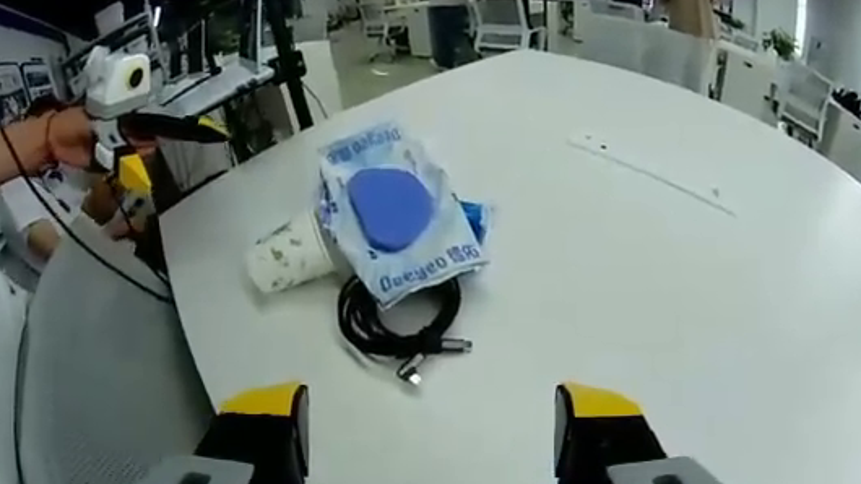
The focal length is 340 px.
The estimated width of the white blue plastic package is 12.9 cm.
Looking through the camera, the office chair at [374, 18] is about 427.2 cm away.
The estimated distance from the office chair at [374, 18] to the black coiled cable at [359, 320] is 515.4 cm.
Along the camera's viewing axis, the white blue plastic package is 29.2 cm out.
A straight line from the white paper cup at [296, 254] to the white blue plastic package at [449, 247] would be 13.8 cm long.
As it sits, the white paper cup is 6.5 cm tall.
